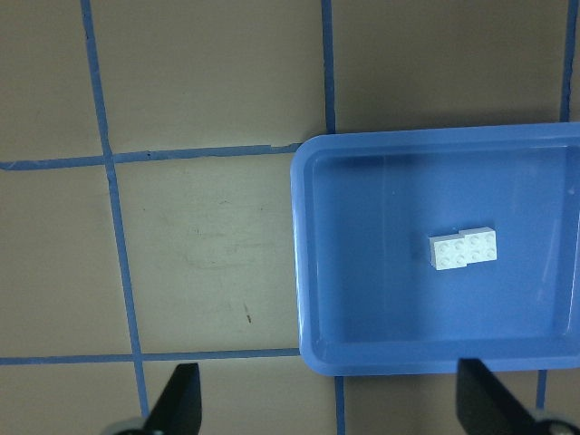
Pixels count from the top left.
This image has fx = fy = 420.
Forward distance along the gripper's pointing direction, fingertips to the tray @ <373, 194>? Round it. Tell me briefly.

Something like 0.30 meters.

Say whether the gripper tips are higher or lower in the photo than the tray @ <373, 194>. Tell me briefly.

The gripper tips are lower in the photo.

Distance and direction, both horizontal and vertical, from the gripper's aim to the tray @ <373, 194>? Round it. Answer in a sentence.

Move 0.07 meters right and 0.05 meters up.

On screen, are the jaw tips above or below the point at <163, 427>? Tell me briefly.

In the picture, the jaw tips are above the point at <163, 427>.

